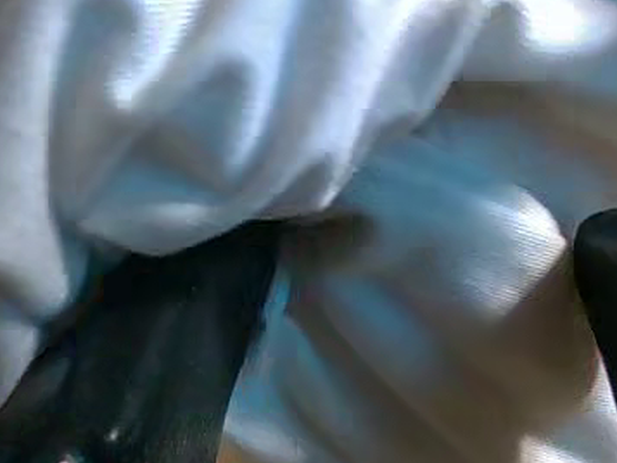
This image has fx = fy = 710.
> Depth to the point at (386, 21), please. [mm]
65 mm
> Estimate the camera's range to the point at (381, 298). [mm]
95 mm
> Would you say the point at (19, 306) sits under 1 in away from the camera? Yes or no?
no
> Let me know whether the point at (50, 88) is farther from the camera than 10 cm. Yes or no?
no
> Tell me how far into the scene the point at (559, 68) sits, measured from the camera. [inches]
3.1 in
